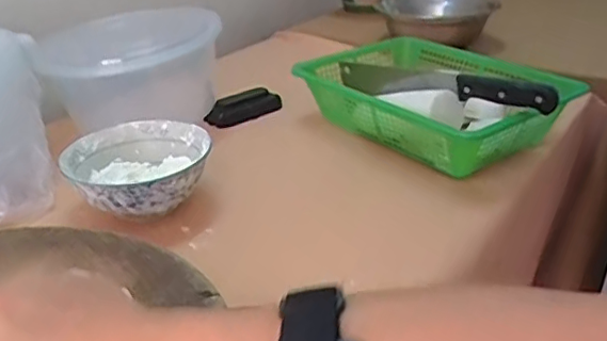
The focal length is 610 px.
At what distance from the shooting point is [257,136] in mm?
784

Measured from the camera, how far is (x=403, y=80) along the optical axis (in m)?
0.735

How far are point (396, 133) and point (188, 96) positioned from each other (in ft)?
0.913

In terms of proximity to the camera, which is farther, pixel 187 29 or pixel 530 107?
pixel 187 29

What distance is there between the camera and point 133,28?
2.676ft

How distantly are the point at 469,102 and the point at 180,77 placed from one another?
1.194ft

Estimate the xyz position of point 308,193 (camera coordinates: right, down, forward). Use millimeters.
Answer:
(7, 30, 799)

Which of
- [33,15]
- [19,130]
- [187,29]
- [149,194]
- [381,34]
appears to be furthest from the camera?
[381,34]

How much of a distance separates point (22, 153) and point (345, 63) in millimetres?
392

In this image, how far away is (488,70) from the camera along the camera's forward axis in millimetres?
792

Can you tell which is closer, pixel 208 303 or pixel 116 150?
pixel 208 303

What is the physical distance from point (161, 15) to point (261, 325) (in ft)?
2.115

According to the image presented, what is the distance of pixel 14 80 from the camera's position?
64.2cm

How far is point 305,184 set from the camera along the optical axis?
794mm

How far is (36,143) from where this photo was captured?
648 millimetres

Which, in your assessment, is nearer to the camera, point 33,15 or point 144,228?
point 144,228

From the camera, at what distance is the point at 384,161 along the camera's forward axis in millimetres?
702

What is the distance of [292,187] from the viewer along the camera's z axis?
811mm

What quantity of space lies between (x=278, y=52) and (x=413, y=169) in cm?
57.3

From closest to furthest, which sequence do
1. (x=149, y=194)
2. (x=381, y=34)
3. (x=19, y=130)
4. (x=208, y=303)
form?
(x=208, y=303) < (x=149, y=194) < (x=19, y=130) < (x=381, y=34)

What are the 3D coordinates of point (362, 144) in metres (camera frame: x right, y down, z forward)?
(0.070, -0.031, 0.735)

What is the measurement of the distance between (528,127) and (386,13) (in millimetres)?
456

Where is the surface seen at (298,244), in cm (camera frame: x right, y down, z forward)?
(-0.8, 10.7, 88.5)
